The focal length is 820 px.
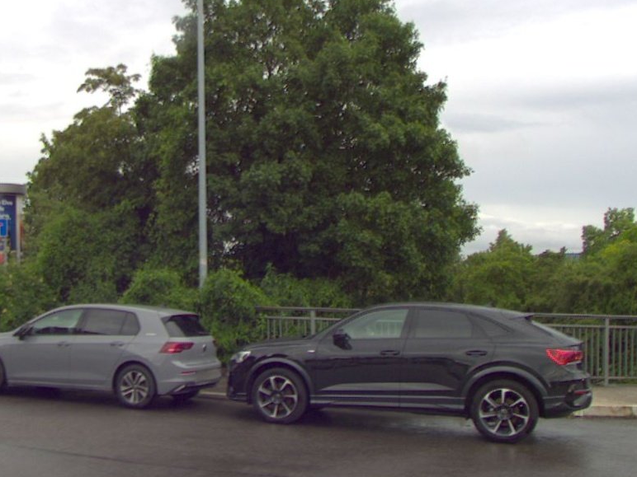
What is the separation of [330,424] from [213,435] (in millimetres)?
1815

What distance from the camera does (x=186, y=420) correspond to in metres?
10.1

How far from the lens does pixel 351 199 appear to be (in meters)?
16.4

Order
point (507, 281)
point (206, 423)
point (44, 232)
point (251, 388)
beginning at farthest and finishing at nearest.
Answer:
point (507, 281), point (44, 232), point (251, 388), point (206, 423)

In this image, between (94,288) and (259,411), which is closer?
(259,411)

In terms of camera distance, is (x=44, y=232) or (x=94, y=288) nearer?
(x=94, y=288)

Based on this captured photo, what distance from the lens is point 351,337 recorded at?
10.5 meters

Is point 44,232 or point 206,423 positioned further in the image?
point 44,232

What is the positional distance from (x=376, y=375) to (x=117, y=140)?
38.1 feet

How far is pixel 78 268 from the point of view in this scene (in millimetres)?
18389

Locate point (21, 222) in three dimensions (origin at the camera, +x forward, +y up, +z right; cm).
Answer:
(2606, 62, -976)

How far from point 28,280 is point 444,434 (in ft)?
37.1

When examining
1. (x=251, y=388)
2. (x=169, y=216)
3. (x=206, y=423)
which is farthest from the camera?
(x=169, y=216)

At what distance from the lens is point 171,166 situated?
57.9 feet

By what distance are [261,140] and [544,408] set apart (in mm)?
8815

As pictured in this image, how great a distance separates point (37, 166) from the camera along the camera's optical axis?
64.4ft

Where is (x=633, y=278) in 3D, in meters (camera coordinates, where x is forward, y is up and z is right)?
(47.09, -2.17, 15.83)

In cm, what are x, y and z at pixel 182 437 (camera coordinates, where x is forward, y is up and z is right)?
(873, -209, -146)

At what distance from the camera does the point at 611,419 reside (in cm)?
1258

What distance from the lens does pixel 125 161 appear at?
20.0 m

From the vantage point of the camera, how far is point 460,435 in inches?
398

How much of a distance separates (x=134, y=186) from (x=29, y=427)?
40.0 feet

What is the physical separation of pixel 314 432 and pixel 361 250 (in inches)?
274
